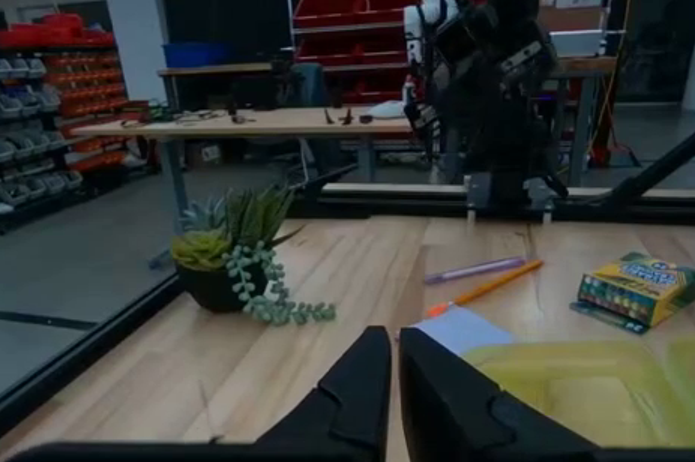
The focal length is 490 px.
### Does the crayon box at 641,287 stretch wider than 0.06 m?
Yes.

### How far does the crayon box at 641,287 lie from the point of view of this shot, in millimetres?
Roughly 448 mm.

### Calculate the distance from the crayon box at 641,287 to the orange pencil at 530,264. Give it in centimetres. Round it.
Roughly 14 cm in a straight line.

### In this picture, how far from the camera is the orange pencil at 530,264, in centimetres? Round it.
I'd estimate 57 cm.

